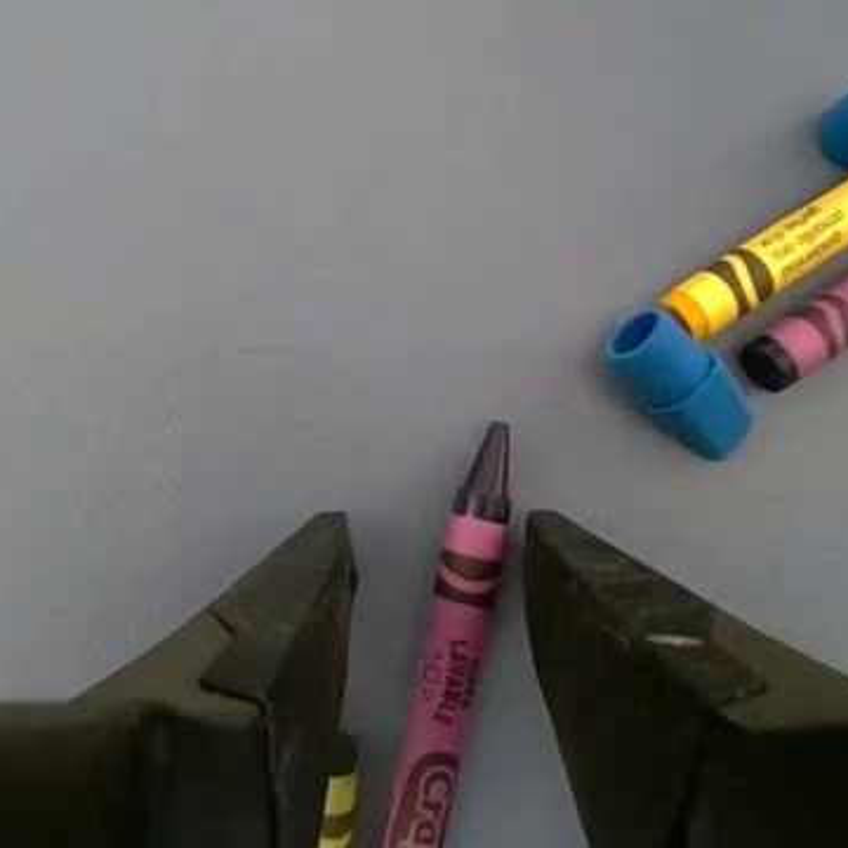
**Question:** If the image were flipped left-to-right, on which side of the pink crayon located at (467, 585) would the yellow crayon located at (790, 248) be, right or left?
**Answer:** Left

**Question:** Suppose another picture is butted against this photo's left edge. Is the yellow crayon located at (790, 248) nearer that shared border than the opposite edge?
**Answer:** No

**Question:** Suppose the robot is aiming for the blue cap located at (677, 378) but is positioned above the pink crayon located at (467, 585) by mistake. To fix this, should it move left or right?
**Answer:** Right

